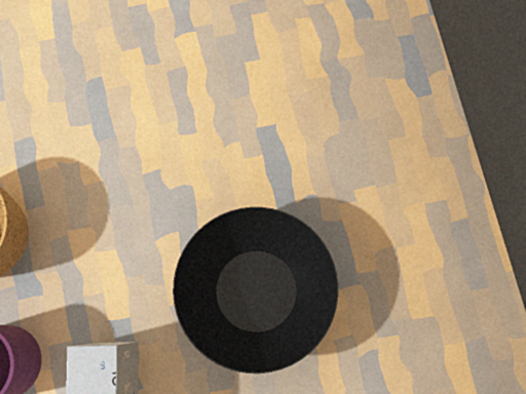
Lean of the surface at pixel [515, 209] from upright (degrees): 0
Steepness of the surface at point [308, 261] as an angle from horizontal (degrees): 51
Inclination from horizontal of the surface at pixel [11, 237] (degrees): 87
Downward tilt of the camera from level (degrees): 79
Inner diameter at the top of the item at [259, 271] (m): 0.15
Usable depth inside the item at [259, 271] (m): 0.06
